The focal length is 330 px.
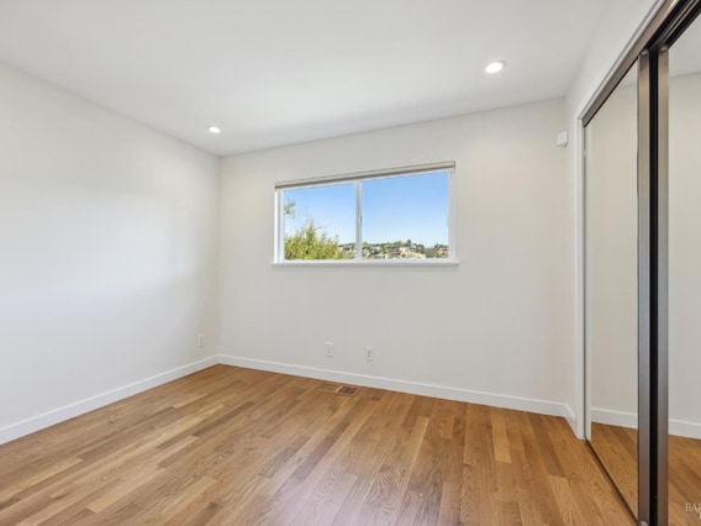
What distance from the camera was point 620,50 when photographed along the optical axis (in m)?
1.62

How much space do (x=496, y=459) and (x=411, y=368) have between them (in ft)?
3.60

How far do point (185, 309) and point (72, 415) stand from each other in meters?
1.28

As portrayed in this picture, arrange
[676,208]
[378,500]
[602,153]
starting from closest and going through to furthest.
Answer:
[676,208] → [378,500] → [602,153]

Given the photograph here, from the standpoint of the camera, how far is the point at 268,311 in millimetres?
3584

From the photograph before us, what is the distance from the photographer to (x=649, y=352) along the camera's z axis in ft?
4.64

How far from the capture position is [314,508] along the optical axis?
1.55 meters

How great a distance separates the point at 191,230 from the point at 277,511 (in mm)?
2858

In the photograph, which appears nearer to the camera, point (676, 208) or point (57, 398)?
point (676, 208)

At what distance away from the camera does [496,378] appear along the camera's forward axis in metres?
2.77

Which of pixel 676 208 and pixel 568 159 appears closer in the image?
pixel 676 208

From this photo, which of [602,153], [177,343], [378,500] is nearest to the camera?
[378,500]

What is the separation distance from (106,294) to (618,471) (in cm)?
360

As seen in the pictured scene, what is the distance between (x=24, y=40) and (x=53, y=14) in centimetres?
40

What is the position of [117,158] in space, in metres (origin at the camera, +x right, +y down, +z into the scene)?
(-2.03, -0.90, 2.73)

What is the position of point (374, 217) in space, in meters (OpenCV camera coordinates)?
(0.22, -0.44, 3.25)

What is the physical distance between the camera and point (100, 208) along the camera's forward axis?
8.48 feet

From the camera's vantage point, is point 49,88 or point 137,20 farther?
point 49,88

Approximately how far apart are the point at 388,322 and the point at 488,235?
1.16 m

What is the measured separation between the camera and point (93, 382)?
8.25ft

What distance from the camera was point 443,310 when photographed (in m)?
2.92

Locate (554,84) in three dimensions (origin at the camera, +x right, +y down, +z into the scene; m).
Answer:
(1.46, -1.28, 2.44)

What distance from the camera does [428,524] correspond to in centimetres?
147
